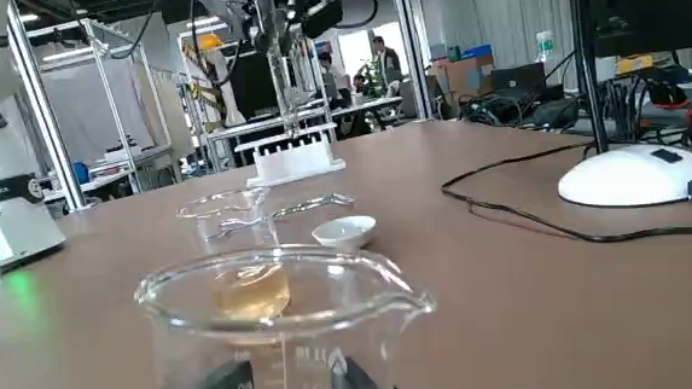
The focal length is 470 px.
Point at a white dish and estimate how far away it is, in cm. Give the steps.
Position in the image: (348, 233)
Edge pixels: (313, 233), (373, 233)
Size in pixels = 373 − 313 = 60 px
Physical size ≈ 6.3 cm
Depth = focal length × physical size ÷ size in pixels = 470 × 6.3 ÷ 60 = 49.4 cm
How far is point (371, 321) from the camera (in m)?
0.13
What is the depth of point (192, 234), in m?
0.74
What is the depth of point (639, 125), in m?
0.68
